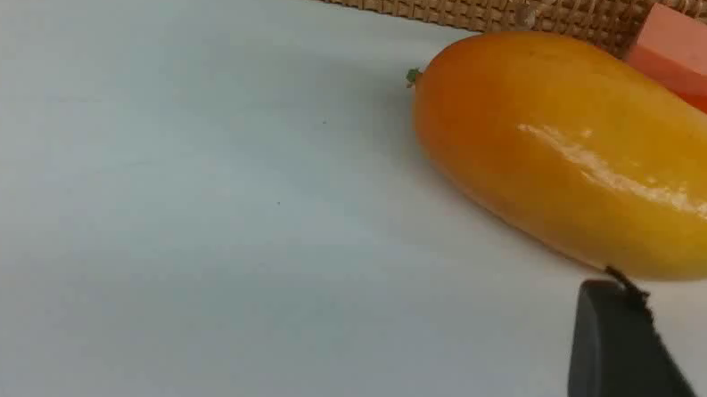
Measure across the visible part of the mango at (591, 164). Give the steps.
True size ≈ 6.0 cm
Opposite edges: (543, 242), (645, 78)
Apparent size = √((645 - 543)² + (242 - 78)²) = 193 px
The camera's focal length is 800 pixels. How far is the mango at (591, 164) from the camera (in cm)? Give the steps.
Distance from the camera = focal length × true size / apparent size = 800 × 6.0 / 193 = 24.9 cm
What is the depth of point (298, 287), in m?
0.23
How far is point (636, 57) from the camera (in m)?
0.30
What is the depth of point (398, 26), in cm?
32.9
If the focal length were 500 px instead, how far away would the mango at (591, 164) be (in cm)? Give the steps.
Distance from the camera = focal length × true size / apparent size = 500 × 6.0 / 193 = 15.5 cm
